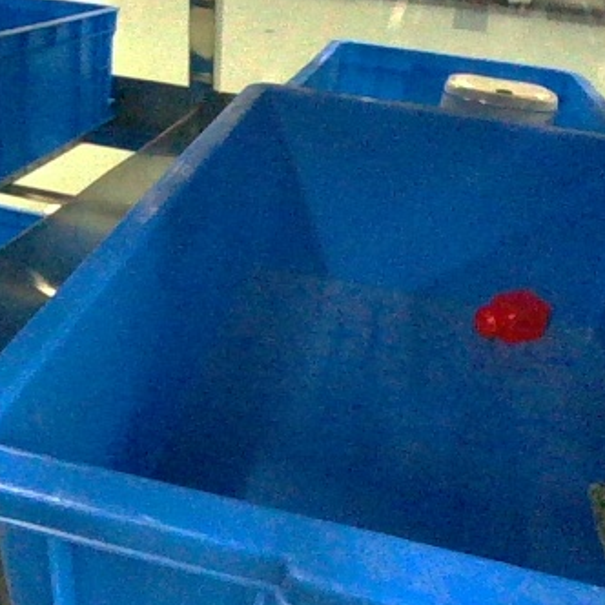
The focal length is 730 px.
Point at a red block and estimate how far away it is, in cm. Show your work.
Pixel: (516, 316)
Edges: (474, 317), (549, 317)
Apparent span = 549 - 474 = 75 px
Actual span ≈ 6.3 cm
Depth = focal length * actual span / apparent span = 730 * 6.3 / 75 = 61.3 cm
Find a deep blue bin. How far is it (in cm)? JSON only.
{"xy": [290, 569], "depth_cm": 19.4}
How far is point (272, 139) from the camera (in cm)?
62.0
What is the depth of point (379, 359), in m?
0.584
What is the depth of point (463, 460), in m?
0.496
